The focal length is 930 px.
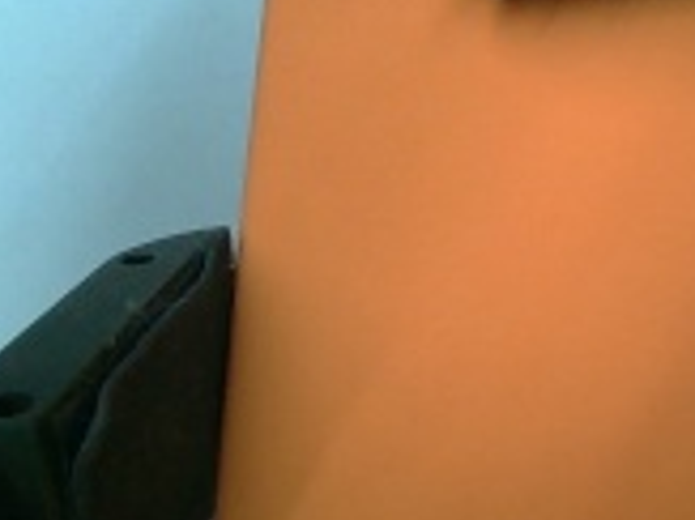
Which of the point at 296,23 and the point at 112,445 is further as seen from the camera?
the point at 296,23

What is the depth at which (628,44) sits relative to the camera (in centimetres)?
8.8

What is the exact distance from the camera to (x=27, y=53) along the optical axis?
0.207 m

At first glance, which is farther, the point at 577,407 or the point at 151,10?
the point at 151,10

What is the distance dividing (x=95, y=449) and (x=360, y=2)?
0.163 ft

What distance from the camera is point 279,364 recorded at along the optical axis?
87 mm

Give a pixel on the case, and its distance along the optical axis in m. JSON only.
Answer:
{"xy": [594, 198], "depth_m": 0.085}

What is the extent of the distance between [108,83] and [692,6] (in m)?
0.145

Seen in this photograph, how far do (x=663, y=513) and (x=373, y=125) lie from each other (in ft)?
0.148

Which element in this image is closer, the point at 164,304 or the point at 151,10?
the point at 164,304

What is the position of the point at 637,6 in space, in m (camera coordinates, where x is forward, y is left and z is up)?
(0.089, -0.029, 0.025)

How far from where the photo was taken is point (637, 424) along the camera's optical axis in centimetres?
8.0

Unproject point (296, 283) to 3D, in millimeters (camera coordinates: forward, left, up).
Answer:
(89, 4, -2)

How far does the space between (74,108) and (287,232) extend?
0.128 meters

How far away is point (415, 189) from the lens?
0.291 feet

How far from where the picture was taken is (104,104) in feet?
0.674

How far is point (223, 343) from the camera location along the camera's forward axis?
0.090m

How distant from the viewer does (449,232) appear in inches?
3.42
